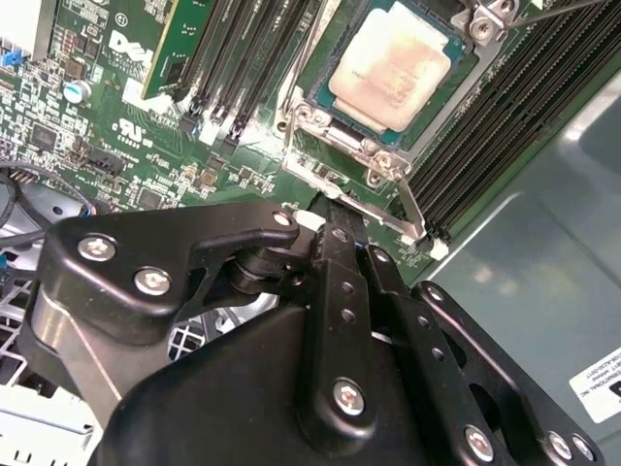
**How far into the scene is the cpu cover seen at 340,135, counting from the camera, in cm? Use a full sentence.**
The depth of the cpu cover seen at 340,135 is 18.7 centimeters.

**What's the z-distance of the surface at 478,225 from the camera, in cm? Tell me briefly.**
The surface at 478,225 is at a depth of 21.4 centimeters.

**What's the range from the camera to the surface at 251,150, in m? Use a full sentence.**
From the viewpoint of this photo, the surface at 251,150 is 0.197 meters away.

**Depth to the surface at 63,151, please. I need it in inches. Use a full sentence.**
The z-distance from the camera to the surface at 63,151 is 7.8 inches.

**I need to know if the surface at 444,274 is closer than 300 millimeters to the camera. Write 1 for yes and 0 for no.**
1

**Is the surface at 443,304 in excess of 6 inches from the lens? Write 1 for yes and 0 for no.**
0

